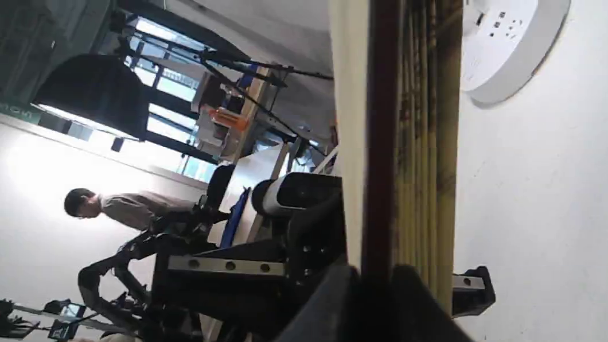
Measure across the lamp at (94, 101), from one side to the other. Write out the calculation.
Actual span ~ 49.1 cm
Opposite edges: (86, 126), (111, 55)
Apparent span = sqrt((111 - 86)**2 + (126 - 55)**2) = 75 px
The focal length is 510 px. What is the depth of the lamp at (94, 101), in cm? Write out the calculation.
Distance = focal length * actual span / apparent span = 510 * 49.1 / 75 = 333.9 cm
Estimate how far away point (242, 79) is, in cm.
310.9
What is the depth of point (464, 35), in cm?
54.8
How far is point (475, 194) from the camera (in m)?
0.492
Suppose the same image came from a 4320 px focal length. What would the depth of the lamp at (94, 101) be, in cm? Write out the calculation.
Distance = focal length * actual span / apparent span = 4320 * 49.1 / 75 = 2828.2 cm
